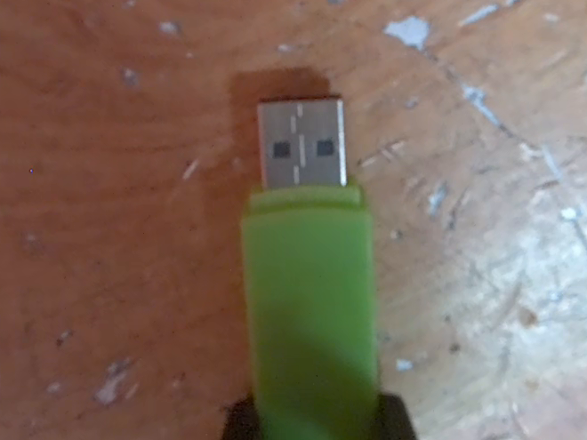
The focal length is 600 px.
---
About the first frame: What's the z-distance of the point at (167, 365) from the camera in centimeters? About 10.0 centimetres.
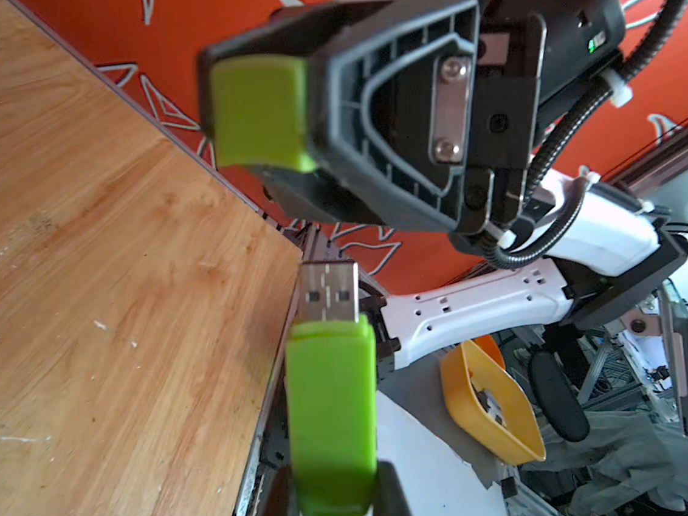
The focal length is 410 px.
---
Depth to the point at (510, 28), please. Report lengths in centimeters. About 15.9 centimetres.
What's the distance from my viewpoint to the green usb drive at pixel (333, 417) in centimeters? About 8.9 centimetres.
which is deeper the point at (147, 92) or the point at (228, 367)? The point at (147, 92).
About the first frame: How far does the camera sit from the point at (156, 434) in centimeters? About 10.5 centimetres.
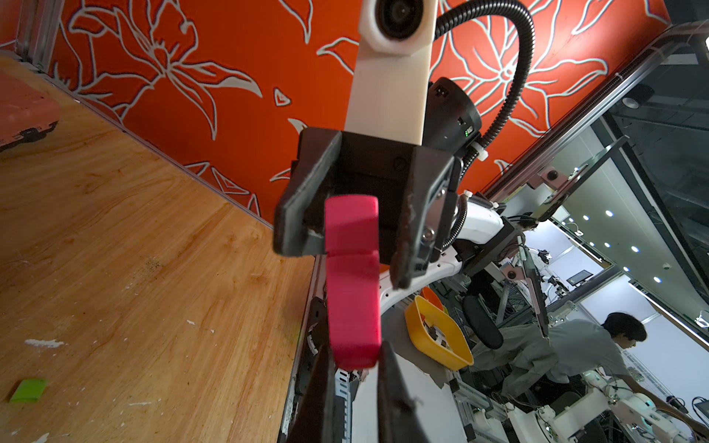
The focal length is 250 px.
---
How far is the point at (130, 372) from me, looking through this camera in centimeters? About 29.6 centimetres.
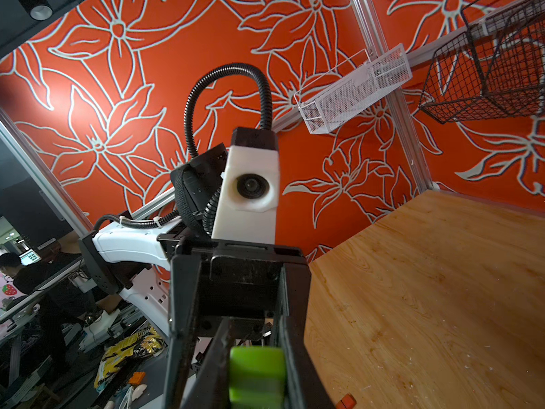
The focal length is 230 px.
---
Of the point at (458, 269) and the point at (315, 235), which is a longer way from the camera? The point at (315, 235).
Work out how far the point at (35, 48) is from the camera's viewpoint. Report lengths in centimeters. About 55.5 centimetres.
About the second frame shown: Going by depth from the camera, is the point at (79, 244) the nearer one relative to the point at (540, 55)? No.
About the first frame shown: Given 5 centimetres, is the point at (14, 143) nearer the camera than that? No.
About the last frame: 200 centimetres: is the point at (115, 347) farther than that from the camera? No.
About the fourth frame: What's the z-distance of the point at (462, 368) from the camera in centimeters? About 37.7 centimetres.
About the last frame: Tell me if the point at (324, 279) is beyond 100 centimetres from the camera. No.
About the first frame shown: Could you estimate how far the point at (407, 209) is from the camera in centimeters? About 9.0 centimetres.
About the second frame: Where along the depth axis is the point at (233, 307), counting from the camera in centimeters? About 49.9 centimetres.
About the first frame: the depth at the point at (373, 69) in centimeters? About 8.2 centimetres.
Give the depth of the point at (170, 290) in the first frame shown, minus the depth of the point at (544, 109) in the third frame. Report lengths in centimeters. -51.3 centimetres.
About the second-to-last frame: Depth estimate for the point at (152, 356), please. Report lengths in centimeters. About 31.9 centimetres.
